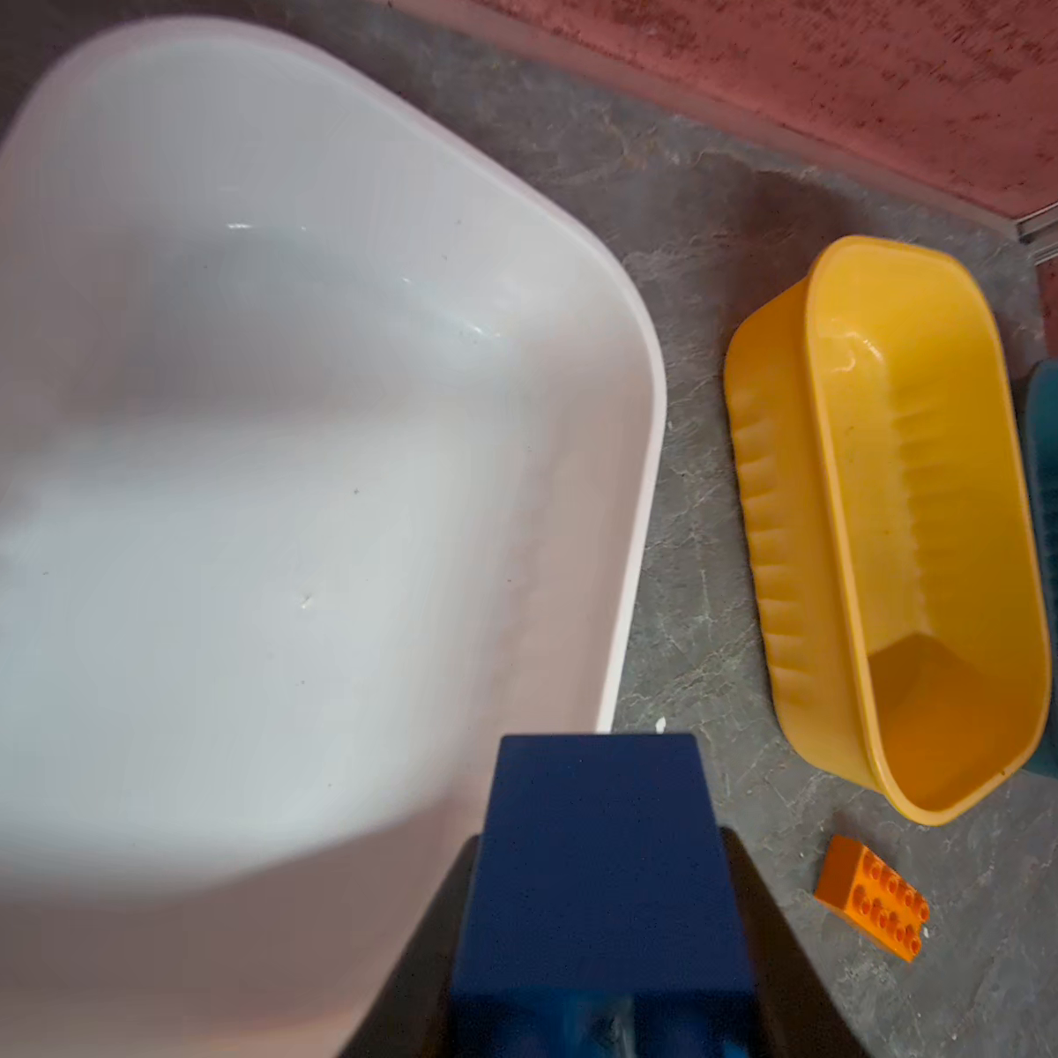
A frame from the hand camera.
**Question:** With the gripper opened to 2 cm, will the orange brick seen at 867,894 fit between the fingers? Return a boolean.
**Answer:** false

